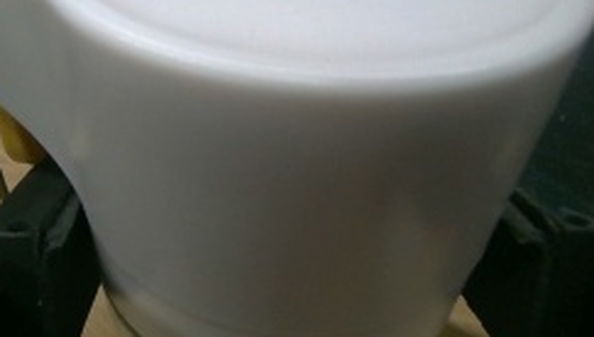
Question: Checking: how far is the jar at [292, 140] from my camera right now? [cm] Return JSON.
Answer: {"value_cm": 5}

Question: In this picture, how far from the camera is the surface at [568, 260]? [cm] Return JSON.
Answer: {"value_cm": 7}

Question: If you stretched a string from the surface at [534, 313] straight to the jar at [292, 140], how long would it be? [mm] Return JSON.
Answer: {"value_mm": 47}

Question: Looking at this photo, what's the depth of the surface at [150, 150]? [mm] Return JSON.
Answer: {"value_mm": 49}

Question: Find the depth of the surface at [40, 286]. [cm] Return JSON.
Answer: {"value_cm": 6}

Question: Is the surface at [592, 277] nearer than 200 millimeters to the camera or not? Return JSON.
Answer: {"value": true}

